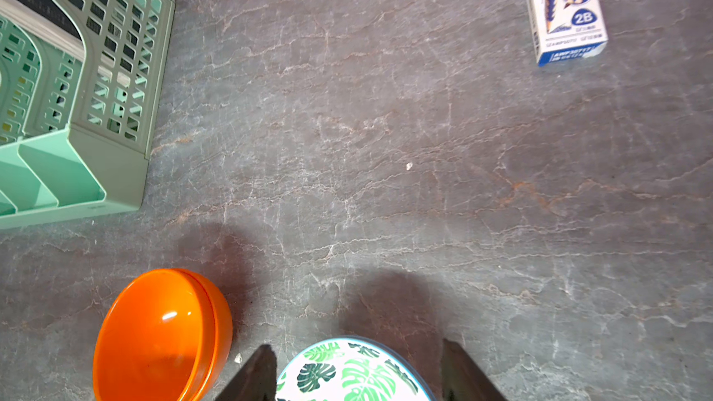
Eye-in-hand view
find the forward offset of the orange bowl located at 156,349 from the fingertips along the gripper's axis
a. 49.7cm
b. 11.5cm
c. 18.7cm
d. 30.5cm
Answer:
b. 11.5cm
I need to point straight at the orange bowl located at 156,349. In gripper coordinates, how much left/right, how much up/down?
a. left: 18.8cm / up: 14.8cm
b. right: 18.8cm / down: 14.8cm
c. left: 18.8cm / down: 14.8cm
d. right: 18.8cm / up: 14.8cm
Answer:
c. left: 18.8cm / down: 14.8cm
